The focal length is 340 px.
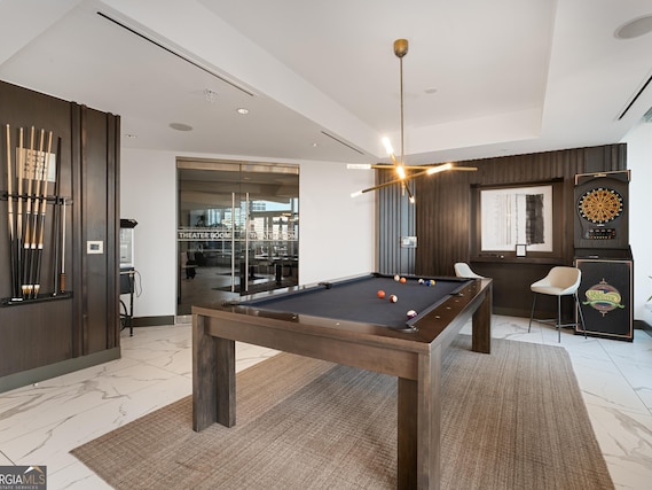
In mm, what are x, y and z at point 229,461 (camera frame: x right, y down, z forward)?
(-537, 1216, 1925)

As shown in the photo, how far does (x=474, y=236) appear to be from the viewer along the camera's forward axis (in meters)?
5.66

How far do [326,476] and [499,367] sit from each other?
2.22m

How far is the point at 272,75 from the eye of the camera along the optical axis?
3211 millimetres

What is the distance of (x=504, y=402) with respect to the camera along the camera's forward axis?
2.55 meters

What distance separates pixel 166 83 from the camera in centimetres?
297

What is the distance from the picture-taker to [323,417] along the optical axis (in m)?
2.41

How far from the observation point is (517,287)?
535 cm

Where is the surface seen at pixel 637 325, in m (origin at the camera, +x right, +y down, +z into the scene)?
(4.25, 1.09, 4.43)

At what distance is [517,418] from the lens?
2.31 metres

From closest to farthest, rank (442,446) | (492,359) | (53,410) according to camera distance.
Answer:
(442,446), (53,410), (492,359)

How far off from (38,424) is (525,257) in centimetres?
592

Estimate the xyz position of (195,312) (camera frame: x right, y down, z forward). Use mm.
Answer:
(-819, 426, 2171)

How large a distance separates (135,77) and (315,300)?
2362 mm

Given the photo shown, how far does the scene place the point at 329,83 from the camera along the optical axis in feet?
12.3

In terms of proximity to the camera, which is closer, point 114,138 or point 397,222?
point 114,138

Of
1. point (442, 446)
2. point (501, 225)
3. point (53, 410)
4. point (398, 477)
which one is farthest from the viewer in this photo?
point (501, 225)

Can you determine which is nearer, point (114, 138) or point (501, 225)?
point (114, 138)

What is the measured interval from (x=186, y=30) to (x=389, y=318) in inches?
94.5

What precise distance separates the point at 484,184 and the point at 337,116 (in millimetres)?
2780

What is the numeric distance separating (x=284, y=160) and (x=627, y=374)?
511cm

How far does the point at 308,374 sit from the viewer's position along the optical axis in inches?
125

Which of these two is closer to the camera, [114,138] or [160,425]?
[160,425]
